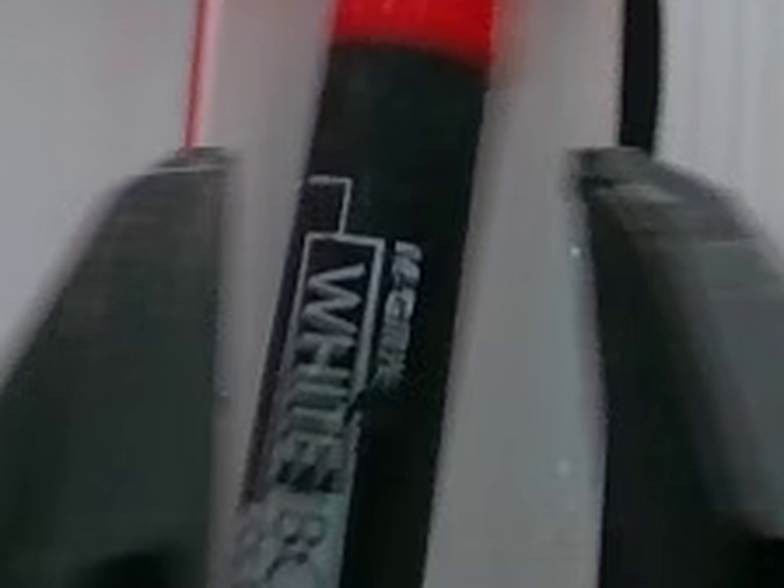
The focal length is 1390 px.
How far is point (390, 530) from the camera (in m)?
0.13
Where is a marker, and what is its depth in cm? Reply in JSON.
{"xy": [334, 505], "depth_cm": 12.7}
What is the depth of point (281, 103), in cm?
14.8
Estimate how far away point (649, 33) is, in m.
0.15
